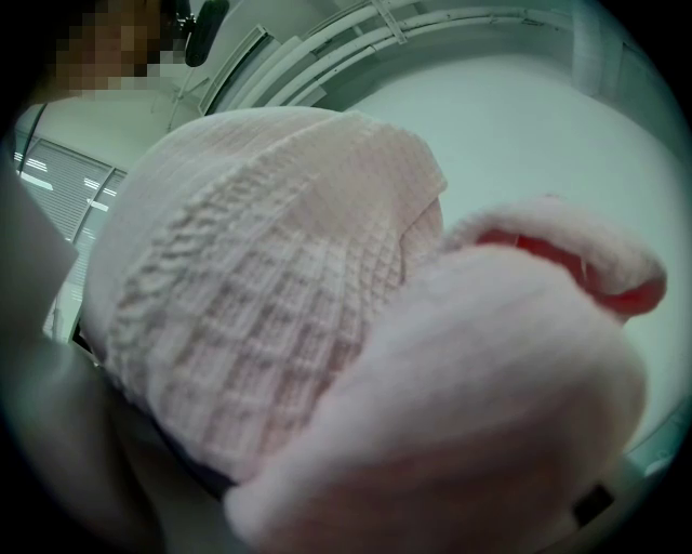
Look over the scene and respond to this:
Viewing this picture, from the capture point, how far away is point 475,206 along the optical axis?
375mm

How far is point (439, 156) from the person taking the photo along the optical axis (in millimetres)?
461

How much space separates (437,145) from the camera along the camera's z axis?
1.550 feet
